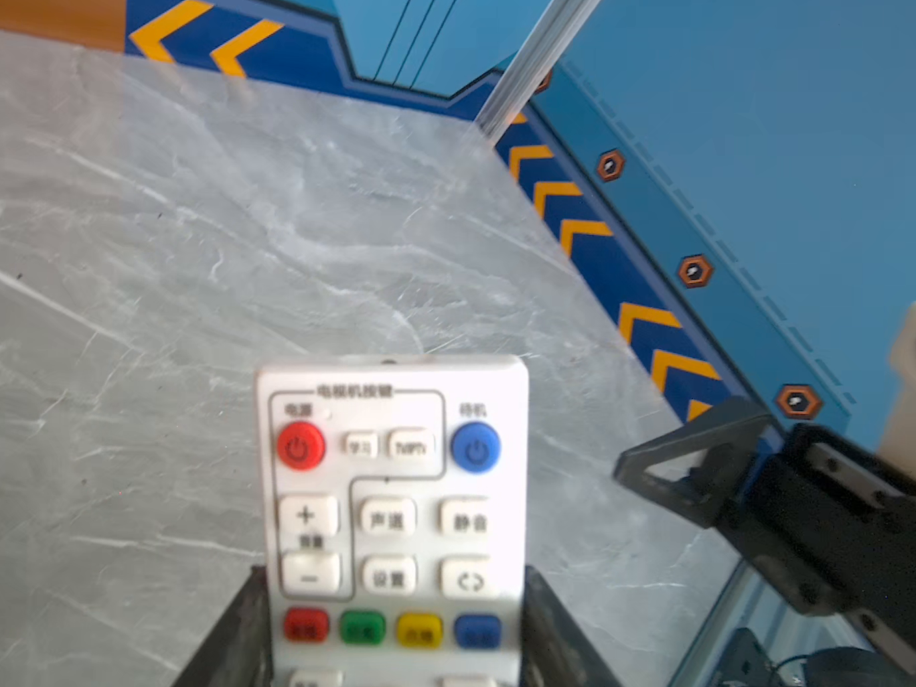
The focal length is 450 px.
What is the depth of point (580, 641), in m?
0.072
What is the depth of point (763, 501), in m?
0.225
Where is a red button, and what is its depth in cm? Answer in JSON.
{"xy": [302, 445], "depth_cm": 7.8}
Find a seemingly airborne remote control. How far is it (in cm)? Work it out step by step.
Pixel: (392, 439)
Opposite edges: (266, 550), (523, 550)
Size in the image = 523 - 266 = 257 px
Actual size ~ 4.6 cm
Distance = focal length * actual size / size in the image = 450 * 4.6 / 257 = 8.1 cm
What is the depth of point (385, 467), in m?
0.079
